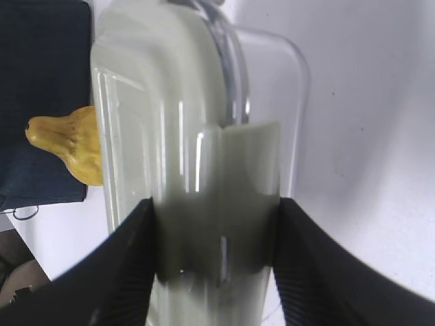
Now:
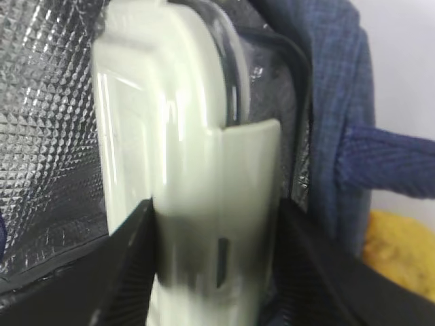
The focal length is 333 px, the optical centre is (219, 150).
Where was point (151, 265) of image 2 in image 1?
on the gripper
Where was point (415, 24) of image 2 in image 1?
out of view
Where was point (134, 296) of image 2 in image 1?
on the gripper
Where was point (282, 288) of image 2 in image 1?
on the gripper
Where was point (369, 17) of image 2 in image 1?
out of view
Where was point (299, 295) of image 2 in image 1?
on the gripper
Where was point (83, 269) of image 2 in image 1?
on the gripper
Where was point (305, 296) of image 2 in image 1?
on the gripper
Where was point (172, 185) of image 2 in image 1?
moved
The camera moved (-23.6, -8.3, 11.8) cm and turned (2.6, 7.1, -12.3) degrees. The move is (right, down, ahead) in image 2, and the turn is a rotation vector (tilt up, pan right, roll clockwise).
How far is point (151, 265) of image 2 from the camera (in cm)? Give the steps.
Same point in image 1: it moves with the camera, so can't triangulate
Depth ≈ 9.9 cm
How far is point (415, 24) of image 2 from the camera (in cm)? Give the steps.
Same point in image 1: out of view, so can't triangulate
Depth ≈ 20.4 cm
